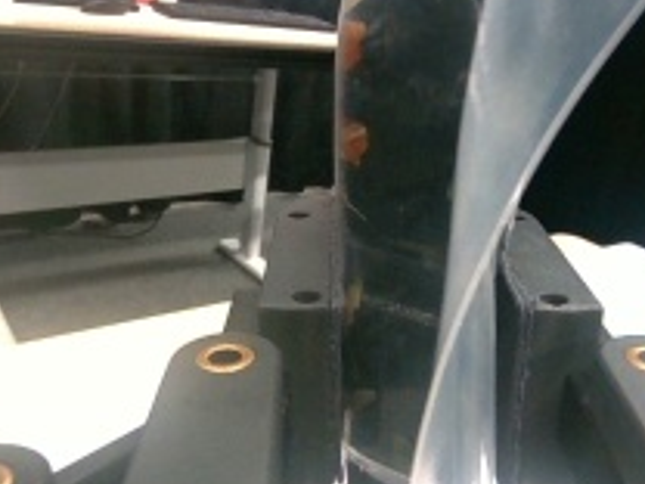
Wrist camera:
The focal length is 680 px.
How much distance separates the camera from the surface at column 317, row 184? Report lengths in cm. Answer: Depth: 278.1 centimetres.
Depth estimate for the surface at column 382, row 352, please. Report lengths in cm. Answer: 8.6 centimetres.
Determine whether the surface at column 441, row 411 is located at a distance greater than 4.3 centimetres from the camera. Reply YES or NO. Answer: YES
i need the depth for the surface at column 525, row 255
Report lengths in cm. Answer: 9.1 centimetres.
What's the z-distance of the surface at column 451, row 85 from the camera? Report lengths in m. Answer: Around 0.074 metres.
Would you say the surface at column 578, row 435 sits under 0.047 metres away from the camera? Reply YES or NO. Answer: NO
